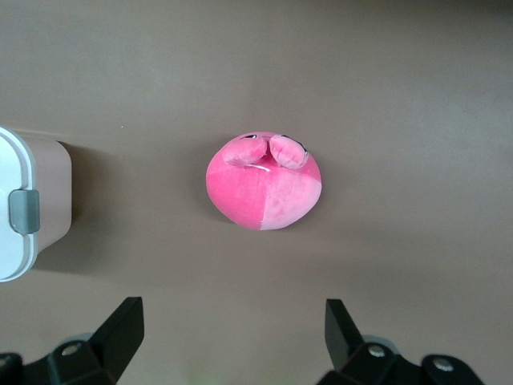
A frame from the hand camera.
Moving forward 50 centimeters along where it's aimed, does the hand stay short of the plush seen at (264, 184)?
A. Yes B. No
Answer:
B
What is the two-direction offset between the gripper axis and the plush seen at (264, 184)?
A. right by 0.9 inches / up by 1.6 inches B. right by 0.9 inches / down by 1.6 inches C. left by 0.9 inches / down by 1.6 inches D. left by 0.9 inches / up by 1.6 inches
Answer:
A
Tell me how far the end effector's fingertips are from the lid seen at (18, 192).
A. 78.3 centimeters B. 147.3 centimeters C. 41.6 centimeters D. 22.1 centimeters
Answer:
C
